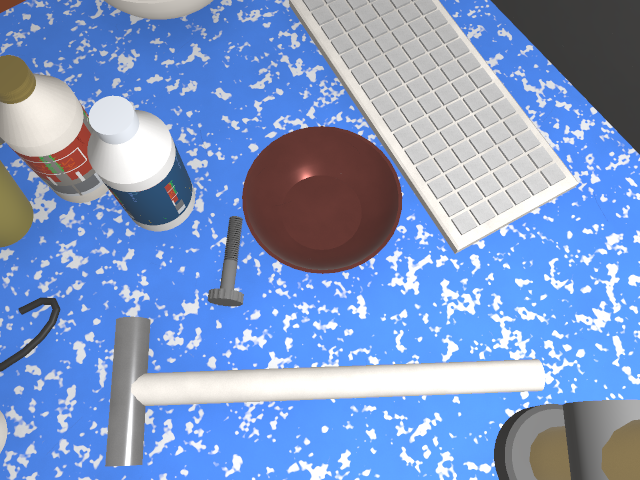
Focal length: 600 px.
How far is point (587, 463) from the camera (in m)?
0.335
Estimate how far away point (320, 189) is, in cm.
53.6
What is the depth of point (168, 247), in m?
0.520
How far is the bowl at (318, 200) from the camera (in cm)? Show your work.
Actual span ≈ 13.2 cm
Edge pixels: (242, 200), (401, 200)
Apparent span = 401 − 242 = 159 px
Depth = focal length × actual span / apparent span = 600 × 13.2 / 159 = 49.8 cm
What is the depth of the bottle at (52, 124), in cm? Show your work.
Actual span ≈ 6.1 cm
Edge pixels: (20, 157), (77, 99)
Apparent span = √((77 − 20)² + (157 − 99)²) = 81 px
Depth = focal length × actual span / apparent span = 600 × 6.1 / 81 = 45.2 cm
